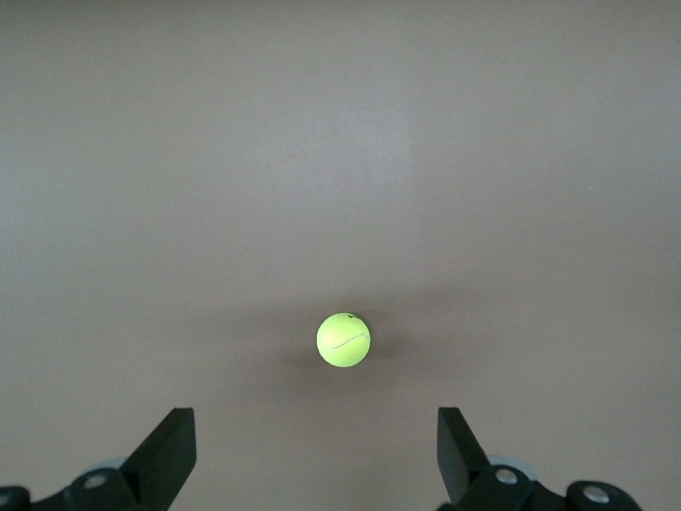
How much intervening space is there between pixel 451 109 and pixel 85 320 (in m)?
0.567

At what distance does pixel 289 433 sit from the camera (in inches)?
23.04

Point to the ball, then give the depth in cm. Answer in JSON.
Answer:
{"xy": [343, 341], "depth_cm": 52.7}

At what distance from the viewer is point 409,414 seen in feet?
1.906

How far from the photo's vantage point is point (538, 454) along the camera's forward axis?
58.3cm

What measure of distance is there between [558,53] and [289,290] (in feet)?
1.502

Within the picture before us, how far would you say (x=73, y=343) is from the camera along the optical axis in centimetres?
56.6

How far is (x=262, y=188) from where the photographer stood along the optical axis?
0.541 m

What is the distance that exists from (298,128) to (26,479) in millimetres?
629

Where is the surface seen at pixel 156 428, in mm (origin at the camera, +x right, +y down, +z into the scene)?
(-61, 55, 134)

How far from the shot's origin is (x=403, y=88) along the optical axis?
522 millimetres

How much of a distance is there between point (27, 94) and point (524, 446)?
82.0cm

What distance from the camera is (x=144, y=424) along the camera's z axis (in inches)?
22.88

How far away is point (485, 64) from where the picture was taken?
517mm

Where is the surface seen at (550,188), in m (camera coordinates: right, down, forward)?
(0.271, -0.093, 0.538)
